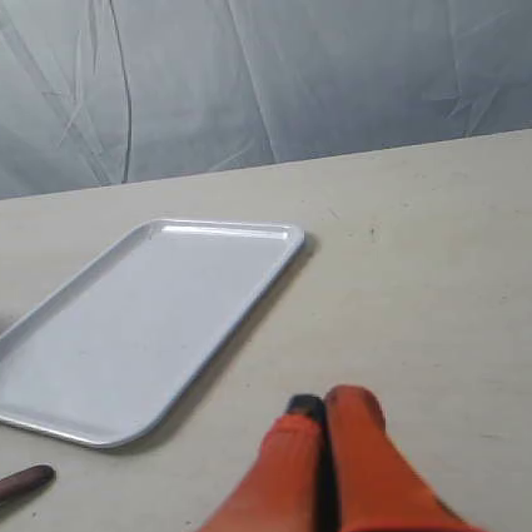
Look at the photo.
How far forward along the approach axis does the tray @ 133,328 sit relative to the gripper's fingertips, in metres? Close to 0.34 metres.
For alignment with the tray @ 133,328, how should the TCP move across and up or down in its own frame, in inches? Move the gripper 6 inches left and 5 inches down.
